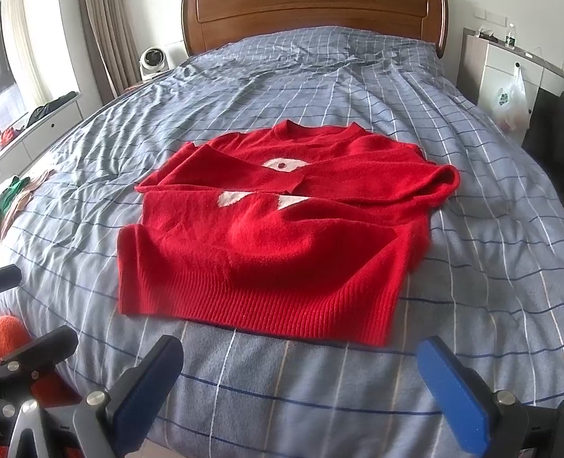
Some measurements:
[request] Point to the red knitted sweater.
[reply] 268,241
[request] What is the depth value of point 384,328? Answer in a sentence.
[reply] Its depth is about 19.5 cm.
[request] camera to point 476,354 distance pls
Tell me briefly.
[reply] About 17.9 cm.
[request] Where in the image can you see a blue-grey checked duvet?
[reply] 498,228
